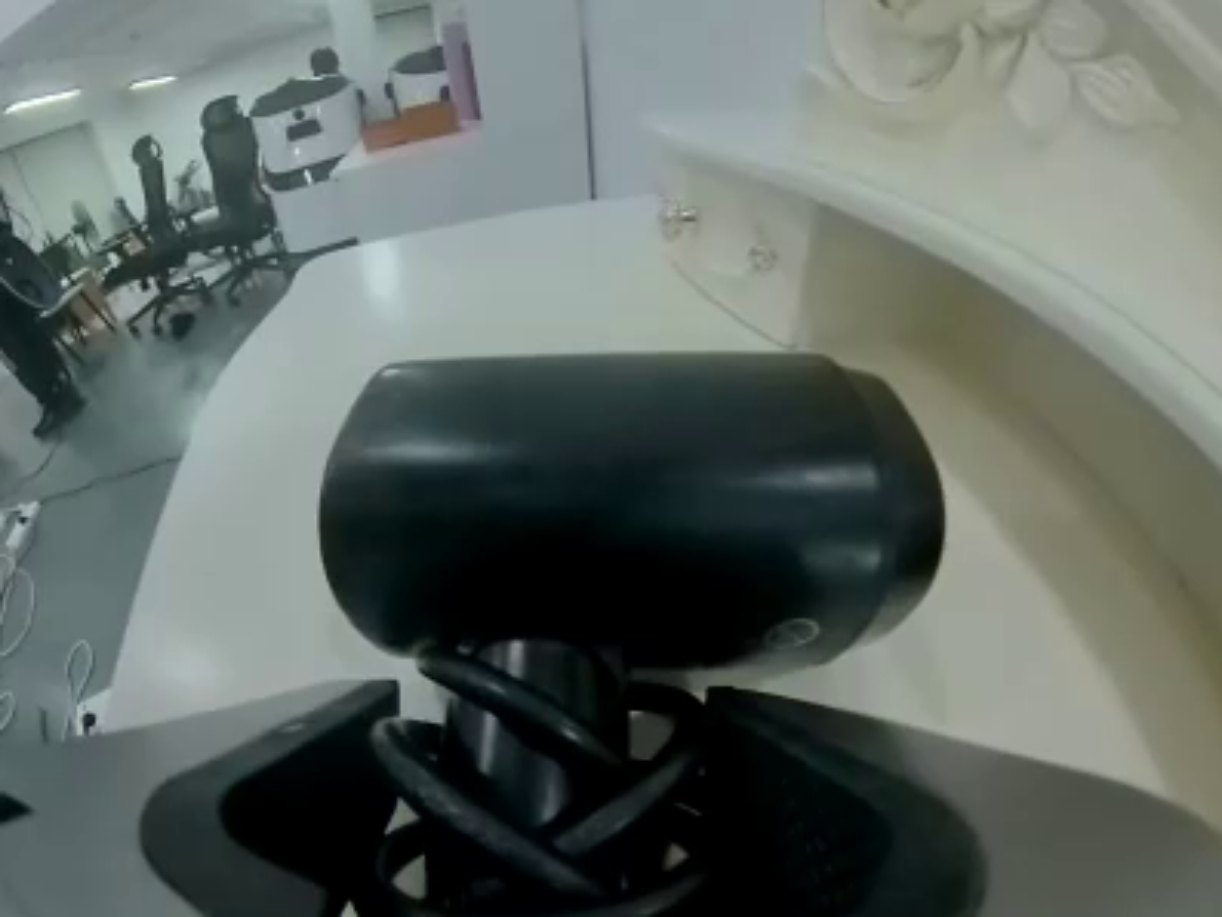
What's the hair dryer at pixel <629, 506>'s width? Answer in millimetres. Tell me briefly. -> roughly 58 mm
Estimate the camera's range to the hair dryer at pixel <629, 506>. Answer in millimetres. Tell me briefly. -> Looks like 73 mm.
